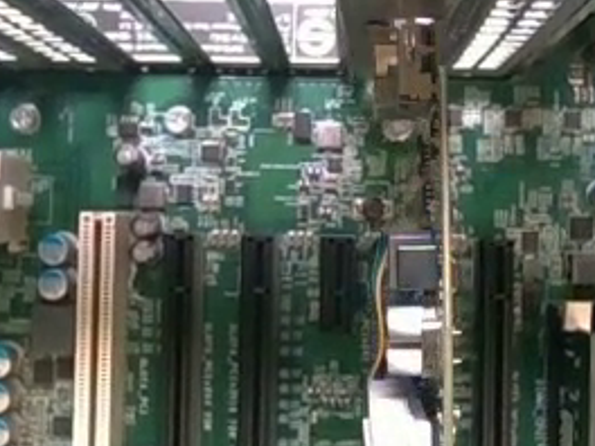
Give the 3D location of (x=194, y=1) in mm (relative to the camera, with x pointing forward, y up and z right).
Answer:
(167, 42, -19)

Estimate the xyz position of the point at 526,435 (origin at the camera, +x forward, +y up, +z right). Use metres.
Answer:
(0.233, -0.056, 0.060)

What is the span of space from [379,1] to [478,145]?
0.284 ft

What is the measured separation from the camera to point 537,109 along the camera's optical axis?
0.766ft

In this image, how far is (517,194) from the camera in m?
0.234

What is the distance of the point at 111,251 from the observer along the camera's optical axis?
22.7 cm

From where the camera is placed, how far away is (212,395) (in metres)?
0.238

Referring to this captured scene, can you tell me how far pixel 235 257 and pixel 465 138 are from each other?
0.069 m

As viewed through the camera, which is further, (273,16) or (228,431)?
(228,431)

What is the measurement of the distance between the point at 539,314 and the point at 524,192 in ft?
0.106

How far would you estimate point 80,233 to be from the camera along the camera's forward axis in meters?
0.226

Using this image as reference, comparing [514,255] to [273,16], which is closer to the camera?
[273,16]

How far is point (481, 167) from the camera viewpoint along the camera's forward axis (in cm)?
23.4

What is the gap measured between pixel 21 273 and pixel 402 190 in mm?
104

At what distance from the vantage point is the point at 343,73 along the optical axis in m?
0.233

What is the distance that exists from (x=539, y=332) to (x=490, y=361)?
1.5 centimetres

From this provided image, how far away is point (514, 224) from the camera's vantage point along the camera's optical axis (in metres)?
0.234

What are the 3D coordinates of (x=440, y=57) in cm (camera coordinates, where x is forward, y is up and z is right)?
(20.0, 3.8, 3.3)

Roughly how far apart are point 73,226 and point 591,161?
13.9cm

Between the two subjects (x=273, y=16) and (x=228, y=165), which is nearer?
(x=273, y=16)

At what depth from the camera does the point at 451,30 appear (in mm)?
179
